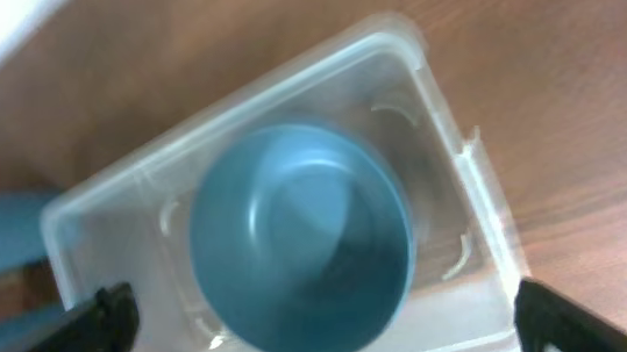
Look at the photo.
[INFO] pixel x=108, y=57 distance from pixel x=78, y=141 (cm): 10.5
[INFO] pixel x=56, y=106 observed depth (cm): 44.9
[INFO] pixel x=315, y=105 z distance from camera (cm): 32.3
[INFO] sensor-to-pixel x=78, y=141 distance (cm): 43.8
